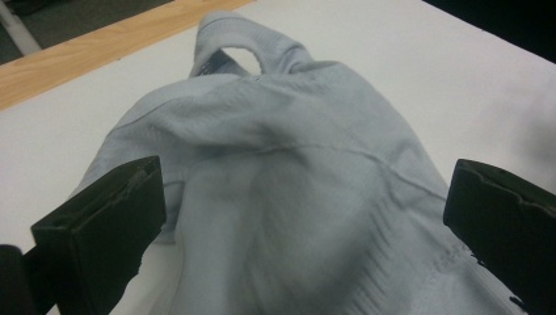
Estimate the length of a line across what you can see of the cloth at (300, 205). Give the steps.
Physical size ≈ 18.6 cm
Endpoints: (155, 300), (413, 133)
Apparent size = √((413 - 155)² + (300 - 133)²) = 307 px
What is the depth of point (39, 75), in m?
0.310
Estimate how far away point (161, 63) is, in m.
0.306
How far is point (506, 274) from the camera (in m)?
0.068
